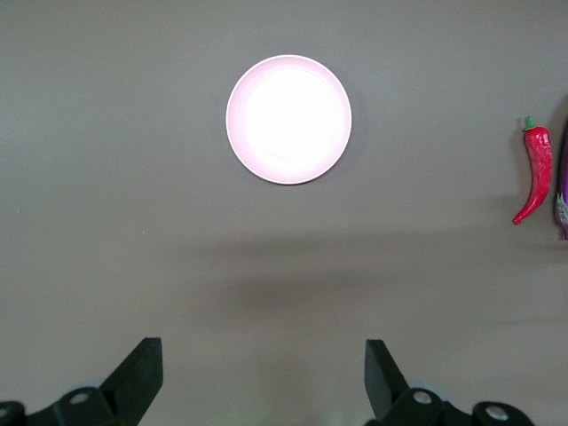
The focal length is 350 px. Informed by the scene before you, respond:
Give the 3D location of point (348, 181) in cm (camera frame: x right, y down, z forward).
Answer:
(10.3, -5.9, 57.6)

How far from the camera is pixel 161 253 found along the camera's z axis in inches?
23.75

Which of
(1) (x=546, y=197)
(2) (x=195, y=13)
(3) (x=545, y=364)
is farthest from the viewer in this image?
(3) (x=545, y=364)

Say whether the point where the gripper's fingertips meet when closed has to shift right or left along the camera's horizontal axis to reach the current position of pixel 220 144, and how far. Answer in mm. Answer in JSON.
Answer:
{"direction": "left", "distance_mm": 99}

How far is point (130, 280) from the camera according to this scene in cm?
61.3

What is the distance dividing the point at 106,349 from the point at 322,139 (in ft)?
1.80

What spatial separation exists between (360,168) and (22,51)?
1.903 ft

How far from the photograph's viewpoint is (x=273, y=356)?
24.87 inches

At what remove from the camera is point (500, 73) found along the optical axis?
544 mm

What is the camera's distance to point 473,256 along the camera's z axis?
0.59m

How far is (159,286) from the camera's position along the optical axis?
613mm

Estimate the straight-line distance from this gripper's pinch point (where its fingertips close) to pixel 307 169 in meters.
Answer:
0.42

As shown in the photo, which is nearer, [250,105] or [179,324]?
[250,105]

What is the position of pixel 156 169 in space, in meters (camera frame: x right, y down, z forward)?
(-0.220, -0.079, 0.579)

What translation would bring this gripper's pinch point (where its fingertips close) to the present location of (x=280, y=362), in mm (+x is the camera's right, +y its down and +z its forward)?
(-1, 207, 469)

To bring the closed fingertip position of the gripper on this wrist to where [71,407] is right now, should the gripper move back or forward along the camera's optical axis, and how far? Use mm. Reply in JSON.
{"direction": "back", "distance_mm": 65}

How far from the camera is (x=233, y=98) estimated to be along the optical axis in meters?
0.54

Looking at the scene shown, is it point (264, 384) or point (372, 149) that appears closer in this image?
point (372, 149)

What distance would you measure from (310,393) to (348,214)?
1.138ft

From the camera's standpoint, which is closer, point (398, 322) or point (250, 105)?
point (250, 105)

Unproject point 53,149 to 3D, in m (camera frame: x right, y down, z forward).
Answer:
(-0.394, -0.114, 0.576)

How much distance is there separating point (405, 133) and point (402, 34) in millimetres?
153

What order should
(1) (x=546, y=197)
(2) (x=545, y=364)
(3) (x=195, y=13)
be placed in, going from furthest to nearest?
(2) (x=545, y=364) → (1) (x=546, y=197) → (3) (x=195, y=13)

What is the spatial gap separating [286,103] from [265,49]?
9.2 cm

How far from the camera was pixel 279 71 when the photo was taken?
1.757 feet

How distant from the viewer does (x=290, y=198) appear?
1.912 feet

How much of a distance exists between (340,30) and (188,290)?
504 millimetres
